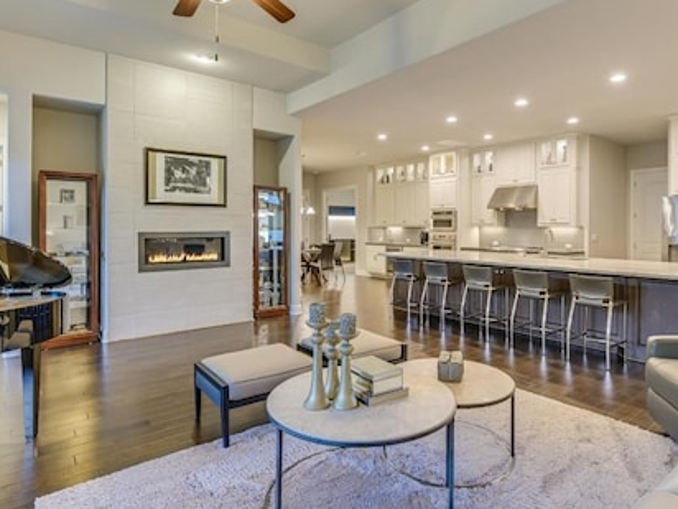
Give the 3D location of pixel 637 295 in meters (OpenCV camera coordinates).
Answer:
(2.84, 0.39, 4.04)

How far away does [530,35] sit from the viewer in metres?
3.40

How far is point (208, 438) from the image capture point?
280 cm

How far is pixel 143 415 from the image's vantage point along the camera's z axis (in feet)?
10.4

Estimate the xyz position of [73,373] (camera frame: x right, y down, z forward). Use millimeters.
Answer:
(-2239, 994, 4109)

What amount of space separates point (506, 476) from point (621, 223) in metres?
7.19

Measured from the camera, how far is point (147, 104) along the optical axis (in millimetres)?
5244

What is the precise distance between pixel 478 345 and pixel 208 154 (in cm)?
392

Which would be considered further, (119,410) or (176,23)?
(176,23)

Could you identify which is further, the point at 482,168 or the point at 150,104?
the point at 482,168

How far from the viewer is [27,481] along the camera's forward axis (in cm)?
242

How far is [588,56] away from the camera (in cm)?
382

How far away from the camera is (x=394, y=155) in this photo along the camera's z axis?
10.0 m

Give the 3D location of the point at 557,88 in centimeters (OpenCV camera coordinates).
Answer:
(248, -189, 477)

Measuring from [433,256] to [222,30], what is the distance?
3618 millimetres

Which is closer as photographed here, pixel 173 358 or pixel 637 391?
pixel 637 391

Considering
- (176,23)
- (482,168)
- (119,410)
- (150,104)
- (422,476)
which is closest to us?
(422,476)

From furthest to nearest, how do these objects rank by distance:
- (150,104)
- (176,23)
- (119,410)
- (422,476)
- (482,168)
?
(482,168), (150,104), (176,23), (119,410), (422,476)

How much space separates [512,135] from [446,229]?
2432mm

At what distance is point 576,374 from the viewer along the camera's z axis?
12.1 feet

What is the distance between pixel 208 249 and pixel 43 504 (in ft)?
12.5

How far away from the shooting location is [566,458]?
2.34 metres

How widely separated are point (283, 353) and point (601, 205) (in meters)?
6.62
